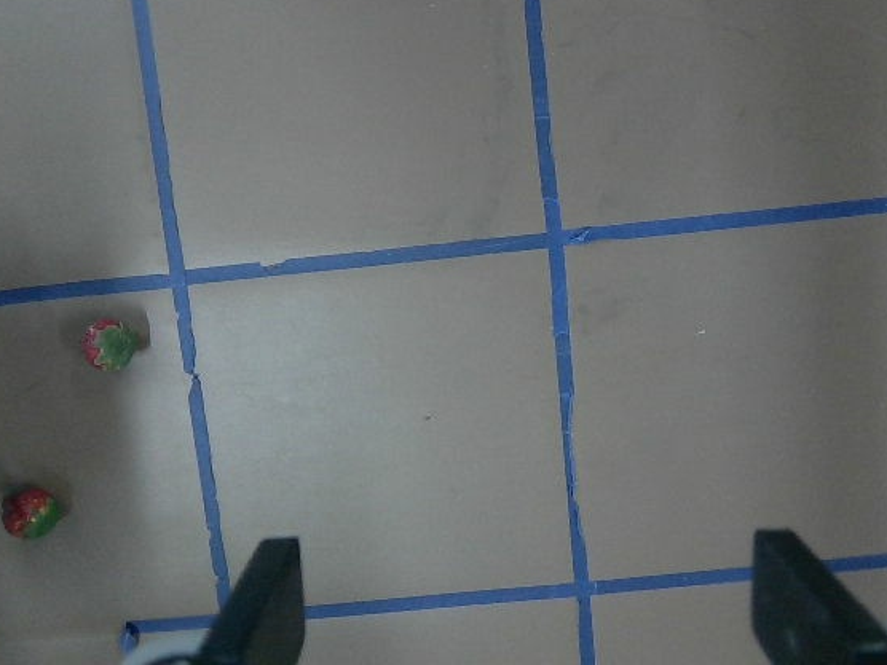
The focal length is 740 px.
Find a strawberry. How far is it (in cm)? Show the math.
Position in the image: (110, 342)
Opposite edges: (95, 367), (122, 322)
Span in the image = √((122 − 95)² + (367 − 322)²) = 52 px
Actual span ≈ 3.2 cm
Depth = focal length × actual span / span in the image = 740 × 3.2 / 52 = 45.5 cm
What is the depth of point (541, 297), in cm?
47.8
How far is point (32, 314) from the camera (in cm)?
48.4
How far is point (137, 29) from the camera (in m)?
0.46
